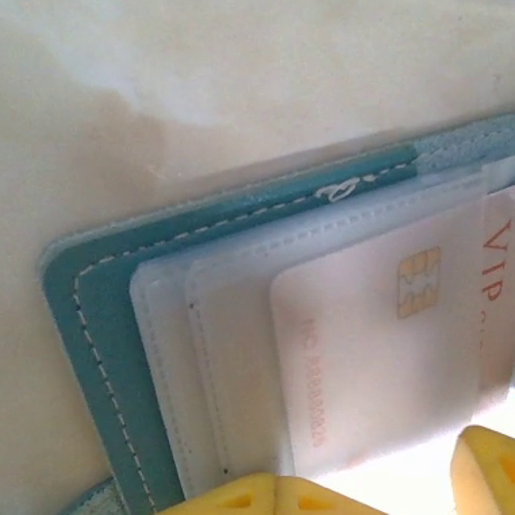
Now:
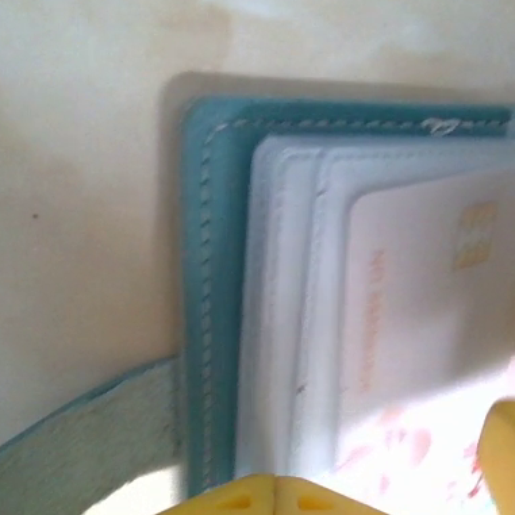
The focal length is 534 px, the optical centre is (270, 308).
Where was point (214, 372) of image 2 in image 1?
[146, 480]
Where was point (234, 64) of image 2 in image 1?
[168, 172]
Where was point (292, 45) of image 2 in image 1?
[231, 151]
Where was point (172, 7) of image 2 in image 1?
[100, 118]
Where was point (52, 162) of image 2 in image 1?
out of view
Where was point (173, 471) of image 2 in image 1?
out of view
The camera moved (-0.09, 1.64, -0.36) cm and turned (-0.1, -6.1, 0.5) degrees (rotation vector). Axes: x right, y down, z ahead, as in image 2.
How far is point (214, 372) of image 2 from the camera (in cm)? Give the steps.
In image 1: (146, 480)
Lens distortion: small
With the camera's turn undone = (146, 480) rotated by (0.1, 6.1, -0.5) degrees = (206, 477)
Parallax in y = 477 − 372 = 105 px
Pixels from centre = 477 − 308 = 169 px
Depth = (focal length × move down − pixels from centre × move ahead) ÷ parallax = (534 × 1.64 − 169 × (-0.36)) ÷ 105 = (875.76 − (-60.84)) ÷ 105 = 936.6 ÷ 105 = 8.9 cm
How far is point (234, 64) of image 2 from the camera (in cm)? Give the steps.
In image 1: (168, 172)
Lens distortion: small
With the camera's turn undone = (168, 172) rotated by (0.1, 6.1, -0.5) degrees = (225, 174)
Parallax in y = 174 − 64 = 110 px
Pixels from centre = 174 − 308 = -134 px
Depth = (focal length × move down − pixels from centre × move ahead) ÷ parallax = (534 × 1.64 − (-134) × (-0.36)) ÷ 110 = (875.76 − 48.24) ÷ 110 = 827.52 ÷ 110 = 7.5 cm
